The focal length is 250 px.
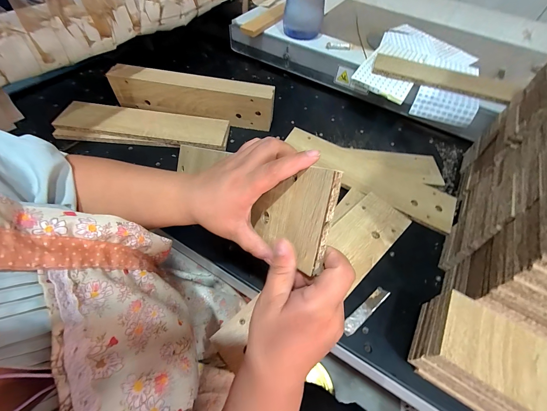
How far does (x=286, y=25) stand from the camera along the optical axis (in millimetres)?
739

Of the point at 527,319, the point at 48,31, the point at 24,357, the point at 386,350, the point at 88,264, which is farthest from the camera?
the point at 48,31

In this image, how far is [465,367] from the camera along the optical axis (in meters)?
0.286

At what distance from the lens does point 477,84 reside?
24.25 inches

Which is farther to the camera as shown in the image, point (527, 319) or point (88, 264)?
point (527, 319)

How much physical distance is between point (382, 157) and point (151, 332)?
55.3cm

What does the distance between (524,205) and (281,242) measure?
0.329m

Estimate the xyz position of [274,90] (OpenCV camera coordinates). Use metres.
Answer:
(0.002, -0.266, 0.583)

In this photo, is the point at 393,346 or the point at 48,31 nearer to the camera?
the point at 393,346

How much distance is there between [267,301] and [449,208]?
0.476m

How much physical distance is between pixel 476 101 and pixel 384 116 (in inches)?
7.81

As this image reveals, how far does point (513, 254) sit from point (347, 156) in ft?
1.084

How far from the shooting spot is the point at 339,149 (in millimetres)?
561

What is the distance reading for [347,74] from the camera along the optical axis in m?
0.671

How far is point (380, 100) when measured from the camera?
0.672m

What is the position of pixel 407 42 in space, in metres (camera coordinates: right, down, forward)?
(0.398, -0.482, 0.746)

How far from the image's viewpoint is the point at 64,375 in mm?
162

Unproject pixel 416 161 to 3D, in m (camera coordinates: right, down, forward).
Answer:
(0.330, -0.101, 0.581)

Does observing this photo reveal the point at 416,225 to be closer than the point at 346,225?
No

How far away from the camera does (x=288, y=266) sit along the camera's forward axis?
20.8 cm

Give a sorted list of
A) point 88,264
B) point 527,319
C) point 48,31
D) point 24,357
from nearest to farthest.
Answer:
point 24,357
point 88,264
point 527,319
point 48,31

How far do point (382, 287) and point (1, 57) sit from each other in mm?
694

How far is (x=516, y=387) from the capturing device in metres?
0.277
